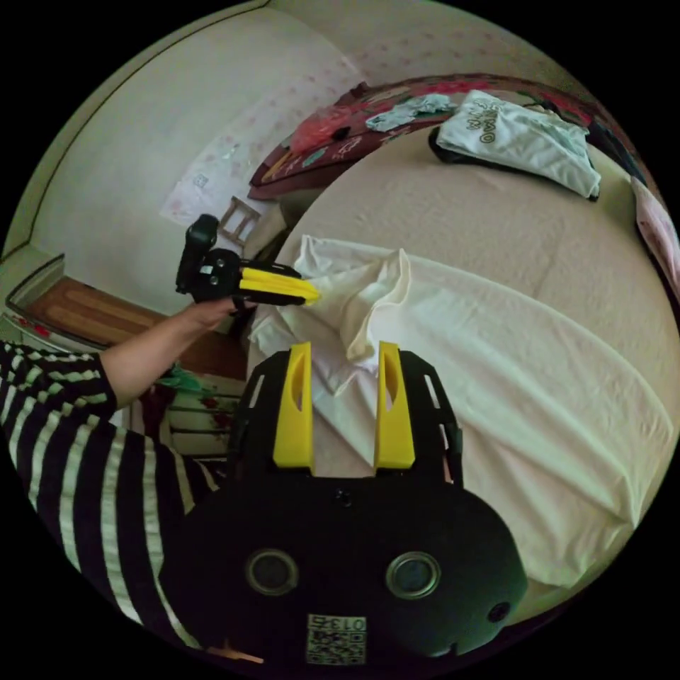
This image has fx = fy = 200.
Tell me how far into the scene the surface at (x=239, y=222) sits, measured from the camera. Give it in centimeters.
144.2 centimeters or so.
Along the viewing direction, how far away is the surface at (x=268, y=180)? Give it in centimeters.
It's about 117.3 centimeters away.
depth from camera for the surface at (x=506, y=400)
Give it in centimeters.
Depth: 16.0 centimeters.
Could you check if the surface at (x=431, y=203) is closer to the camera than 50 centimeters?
Yes
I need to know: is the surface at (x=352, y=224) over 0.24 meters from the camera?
Yes
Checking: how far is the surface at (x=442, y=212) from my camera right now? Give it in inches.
Estimated at 9.7 inches.
